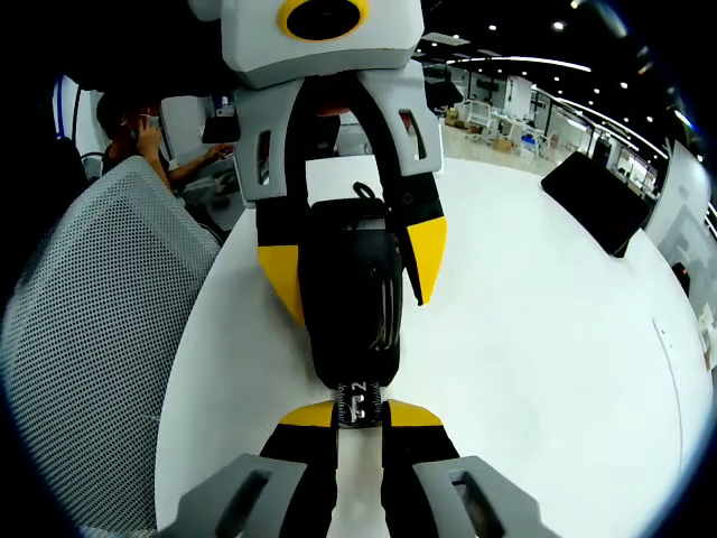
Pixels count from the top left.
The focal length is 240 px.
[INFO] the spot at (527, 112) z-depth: 263 centimetres
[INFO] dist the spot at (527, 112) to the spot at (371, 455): 507 centimetres
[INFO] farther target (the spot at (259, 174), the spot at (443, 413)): the spot at (443, 413)
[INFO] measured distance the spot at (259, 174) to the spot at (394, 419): 13 centimetres
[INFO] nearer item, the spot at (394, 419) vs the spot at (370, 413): the spot at (394, 419)
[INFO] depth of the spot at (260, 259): 12 centimetres
